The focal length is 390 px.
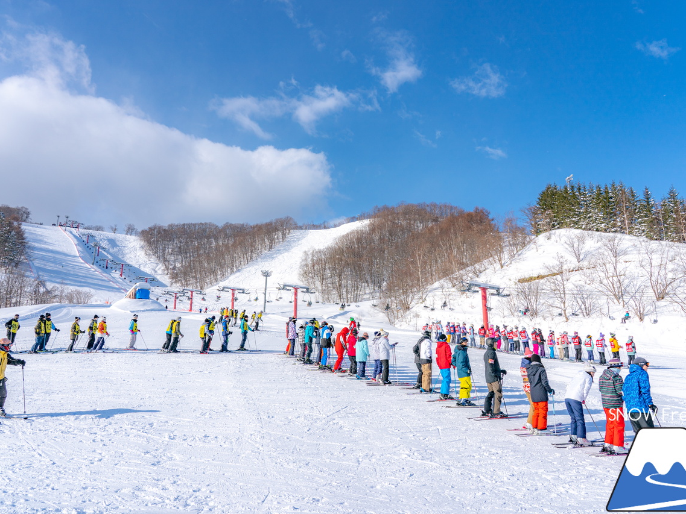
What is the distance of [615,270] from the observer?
33940 millimetres

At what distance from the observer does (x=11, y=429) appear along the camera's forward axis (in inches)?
251

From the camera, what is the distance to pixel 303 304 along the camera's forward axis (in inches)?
2118

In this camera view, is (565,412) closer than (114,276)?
Yes

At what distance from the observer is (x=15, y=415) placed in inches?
282

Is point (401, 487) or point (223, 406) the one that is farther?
point (223, 406)

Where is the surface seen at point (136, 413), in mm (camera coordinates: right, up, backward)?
(-4132, -3147, -7636)

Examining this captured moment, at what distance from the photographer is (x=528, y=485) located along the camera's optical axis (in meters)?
4.88

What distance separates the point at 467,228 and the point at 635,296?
3238 cm

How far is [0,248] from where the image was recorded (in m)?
56.7

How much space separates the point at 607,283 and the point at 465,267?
19504mm

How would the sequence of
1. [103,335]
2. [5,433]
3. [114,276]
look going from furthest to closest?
[114,276], [103,335], [5,433]

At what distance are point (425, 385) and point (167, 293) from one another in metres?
53.8

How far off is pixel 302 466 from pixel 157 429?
3028 mm

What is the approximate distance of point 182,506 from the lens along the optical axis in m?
4.00

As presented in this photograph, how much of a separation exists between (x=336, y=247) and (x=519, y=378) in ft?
214

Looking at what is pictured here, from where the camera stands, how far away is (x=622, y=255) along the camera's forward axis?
4109 cm

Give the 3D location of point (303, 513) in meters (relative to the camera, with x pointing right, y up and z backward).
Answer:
(-0.41, -2.66, -3.99)

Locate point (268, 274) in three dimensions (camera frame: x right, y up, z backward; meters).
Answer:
(-7.71, -1.83, -39.54)

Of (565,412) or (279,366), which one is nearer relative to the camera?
(565,412)

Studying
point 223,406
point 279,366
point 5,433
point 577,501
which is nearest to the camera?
point 577,501

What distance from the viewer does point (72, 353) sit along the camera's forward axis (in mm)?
15648

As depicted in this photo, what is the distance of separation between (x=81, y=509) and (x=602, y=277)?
142 feet
